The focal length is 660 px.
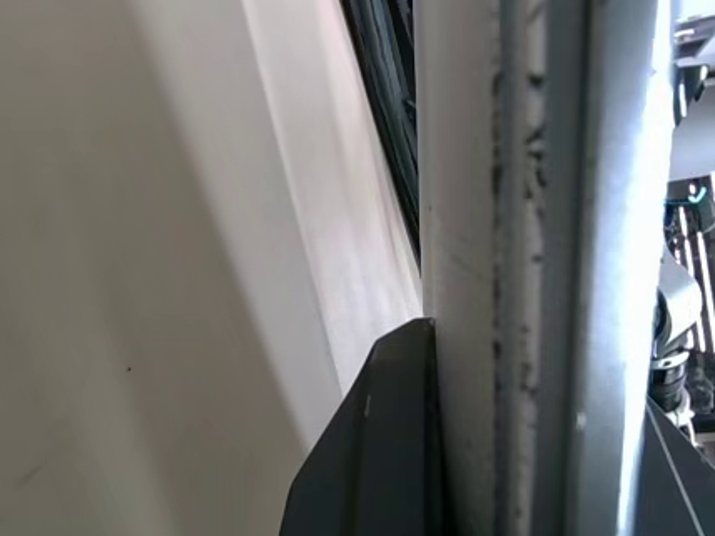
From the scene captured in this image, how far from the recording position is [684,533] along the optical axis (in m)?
0.06

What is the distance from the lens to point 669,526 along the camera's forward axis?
6.1cm

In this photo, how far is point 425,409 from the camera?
0.229 feet

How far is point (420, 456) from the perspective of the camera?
0.07 meters

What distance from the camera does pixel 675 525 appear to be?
0.06m
